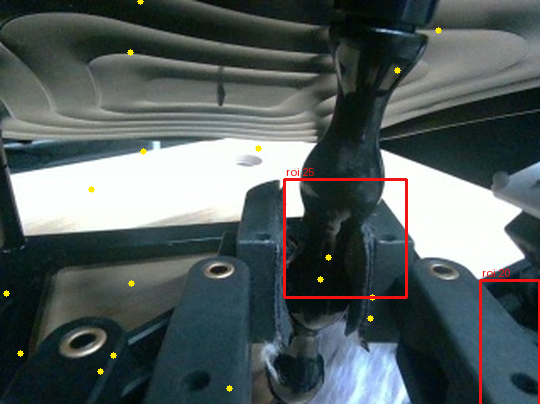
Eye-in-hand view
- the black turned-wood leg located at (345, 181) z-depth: 0.076 metres
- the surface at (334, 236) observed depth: 0.082 metres
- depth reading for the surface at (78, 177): 0.410 metres
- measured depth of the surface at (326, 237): 0.082 metres
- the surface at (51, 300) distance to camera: 0.249 metres
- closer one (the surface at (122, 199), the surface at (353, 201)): The surface at (353, 201)
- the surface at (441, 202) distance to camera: 0.470 metres
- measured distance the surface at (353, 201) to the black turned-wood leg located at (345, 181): 0.005 metres
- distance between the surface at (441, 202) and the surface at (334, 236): 0.440 metres
